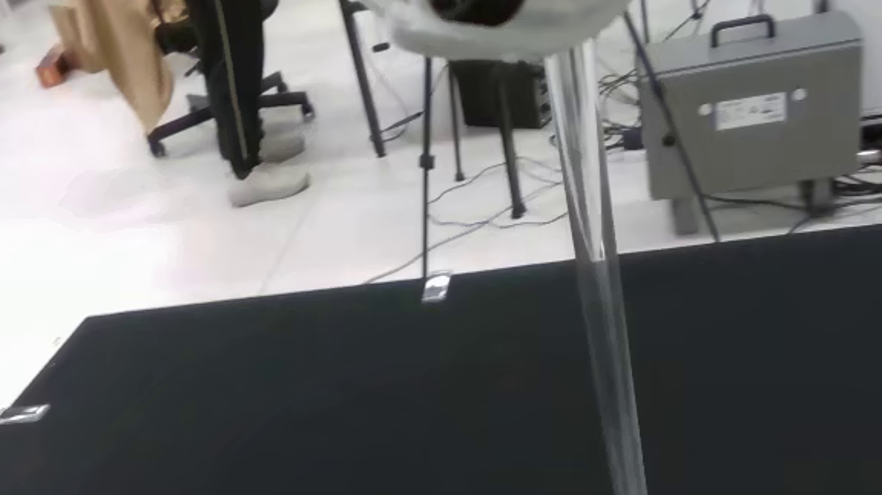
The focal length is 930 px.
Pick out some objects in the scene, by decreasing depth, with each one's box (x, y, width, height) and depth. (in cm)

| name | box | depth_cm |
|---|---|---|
| black box | [451, 61, 100, 68] | 286.8 |
| gray metal box | [640, 12, 222, 187] | 201.9 |
| black tripod | [419, 57, 107, 225] | 192.2 |

